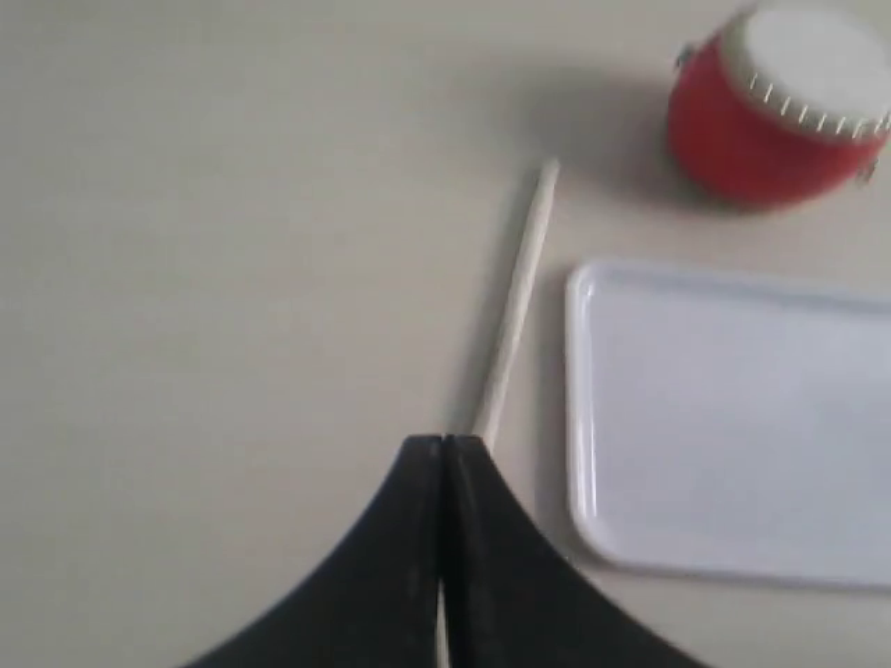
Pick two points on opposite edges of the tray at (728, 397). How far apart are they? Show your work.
Actual span: about 18.6 cm
Endpoints: (728, 274), (728, 574)
Span in the image = 574 - 274 = 300 px
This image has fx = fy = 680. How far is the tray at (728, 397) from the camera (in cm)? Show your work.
Depth = focal length * actual span / span in the image = 680 * 18.6 / 300 = 42.2 cm
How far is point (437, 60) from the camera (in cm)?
52.0
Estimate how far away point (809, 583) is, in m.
0.368
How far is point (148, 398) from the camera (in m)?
0.370
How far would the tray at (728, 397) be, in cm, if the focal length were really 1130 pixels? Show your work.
Depth = focal length * actual span / span in the image = 1130 * 18.6 / 300 = 70.1 cm
